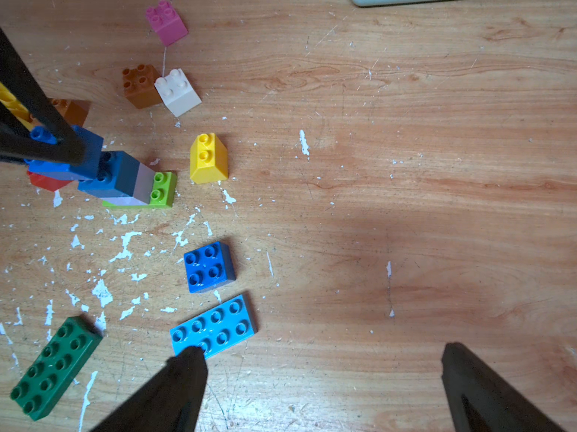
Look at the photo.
Prompt: Is a right pan the correct fix for the green plate at (54,365) being off-centre?
Response: no

Prompt: To get the green plate at (54,365) out of the picture by the shortest sideways route, do I slide it right or left?
Response: left

